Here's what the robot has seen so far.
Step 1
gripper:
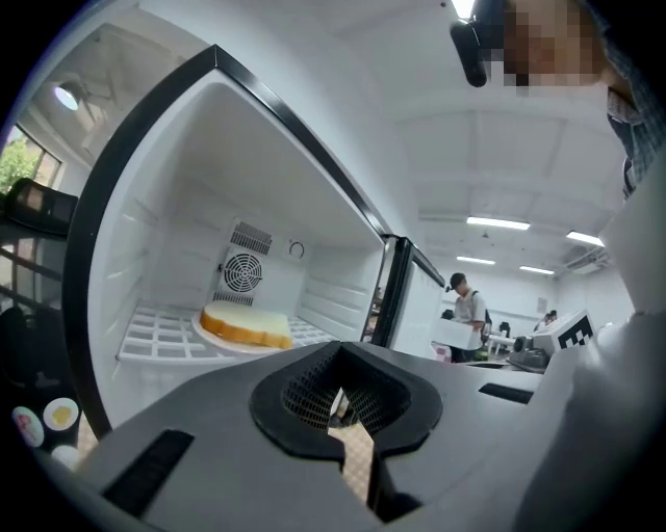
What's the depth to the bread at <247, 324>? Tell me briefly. 7.2 inches from the camera.
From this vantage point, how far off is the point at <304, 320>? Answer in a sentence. The depth is 15.8 inches.
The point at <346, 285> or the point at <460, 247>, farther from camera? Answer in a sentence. It's the point at <460, 247>.
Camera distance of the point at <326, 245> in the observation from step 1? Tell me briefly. Looks like 16.6 inches.
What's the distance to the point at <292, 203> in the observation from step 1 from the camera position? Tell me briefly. Roughly 9.6 inches.
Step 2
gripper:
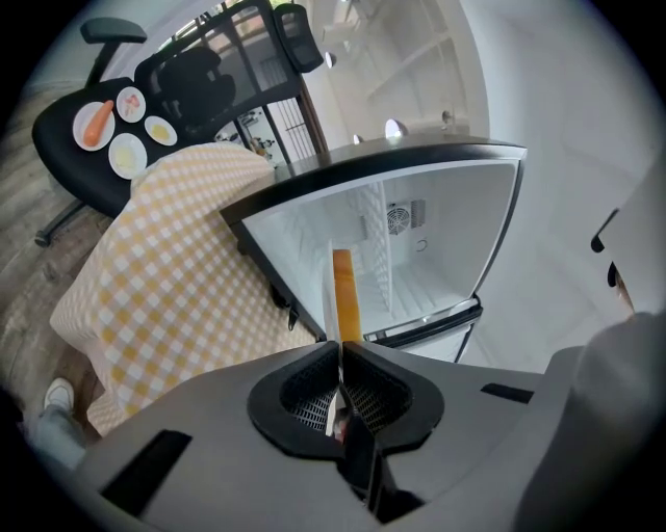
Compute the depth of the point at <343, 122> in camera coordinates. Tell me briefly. Around 144.1 inches.
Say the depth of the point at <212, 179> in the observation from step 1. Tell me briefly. Somewhere near 7.7 inches.
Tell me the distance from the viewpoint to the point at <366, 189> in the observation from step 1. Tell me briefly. Roughly 67.0 inches.
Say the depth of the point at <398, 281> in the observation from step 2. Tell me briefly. 19.0 inches or so.
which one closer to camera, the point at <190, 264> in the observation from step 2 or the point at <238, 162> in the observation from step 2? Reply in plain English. The point at <190, 264> in the observation from step 2, by the look of it.
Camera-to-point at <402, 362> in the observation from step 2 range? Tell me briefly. Depth: 2.8 inches.
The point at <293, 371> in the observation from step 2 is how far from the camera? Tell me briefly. About 2.7 inches.
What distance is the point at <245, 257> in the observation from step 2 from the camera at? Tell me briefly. Roughly 9.4 inches from the viewpoint.
